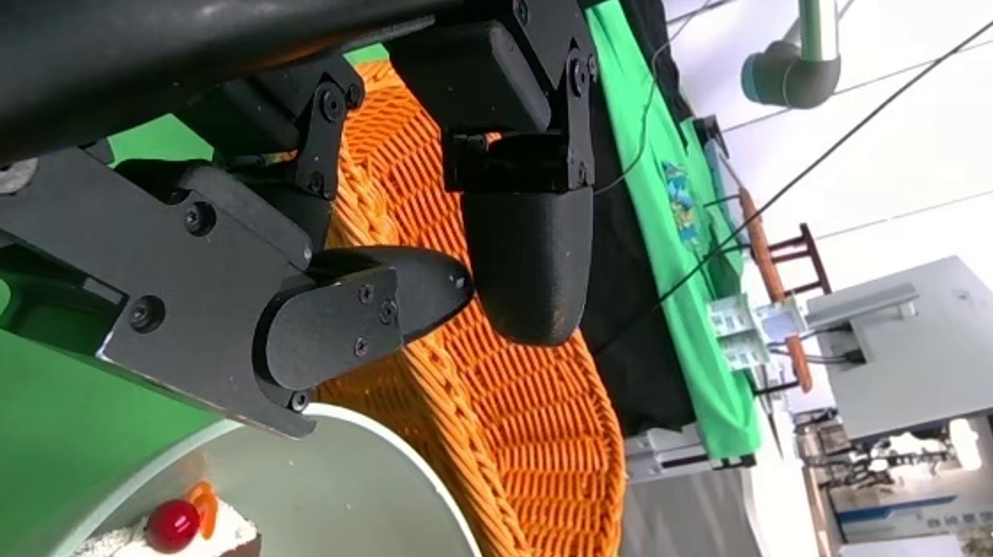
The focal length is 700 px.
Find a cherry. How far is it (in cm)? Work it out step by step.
Pixel: (172, 524)
Edge pixels: (151, 515), (194, 536)
Apparent span = √((194 - 151)² + (536 - 515)²) = 48 px
True span ≈ 1.6 cm
Depth = focal length × true span / apparent span = 700 × 1.6 / 48 = 23.3 cm
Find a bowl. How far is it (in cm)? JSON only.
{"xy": [349, 510], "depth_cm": 25.9}
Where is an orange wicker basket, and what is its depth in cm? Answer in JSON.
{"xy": [514, 425], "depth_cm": 46.5}
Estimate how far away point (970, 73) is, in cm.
175.7
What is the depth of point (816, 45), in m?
1.44
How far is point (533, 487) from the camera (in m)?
0.44
